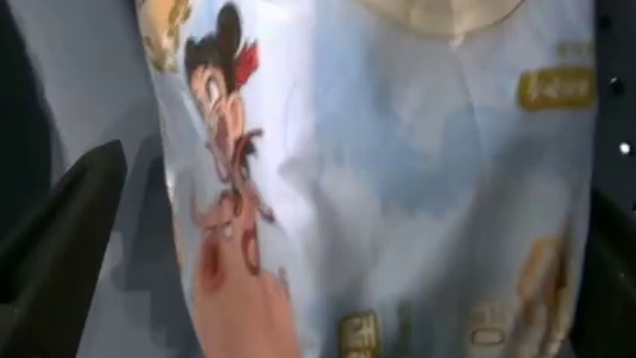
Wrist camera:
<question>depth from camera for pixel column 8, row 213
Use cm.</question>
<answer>15.1</answer>
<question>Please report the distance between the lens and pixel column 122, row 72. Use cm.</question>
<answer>16.2</answer>
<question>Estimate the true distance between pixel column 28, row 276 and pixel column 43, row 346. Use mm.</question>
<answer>12</answer>
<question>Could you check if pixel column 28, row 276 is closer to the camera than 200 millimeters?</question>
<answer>Yep</answer>
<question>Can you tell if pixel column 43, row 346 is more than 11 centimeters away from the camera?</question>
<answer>Nope</answer>
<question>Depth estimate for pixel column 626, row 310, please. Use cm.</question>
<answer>8.7</answer>
